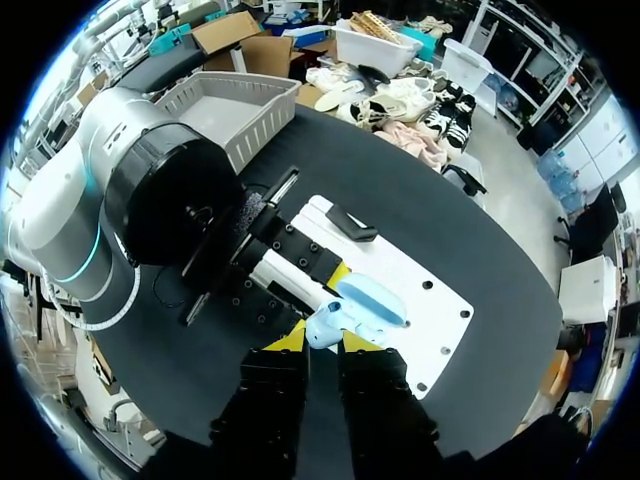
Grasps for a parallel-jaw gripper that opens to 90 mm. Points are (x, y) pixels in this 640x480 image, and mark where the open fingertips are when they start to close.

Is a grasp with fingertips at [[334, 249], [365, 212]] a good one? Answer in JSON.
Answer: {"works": true}

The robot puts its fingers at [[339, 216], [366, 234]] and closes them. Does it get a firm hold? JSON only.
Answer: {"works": false, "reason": "too_narrow"}

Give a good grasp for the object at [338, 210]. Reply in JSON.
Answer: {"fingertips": [[340, 241], [358, 217]]}

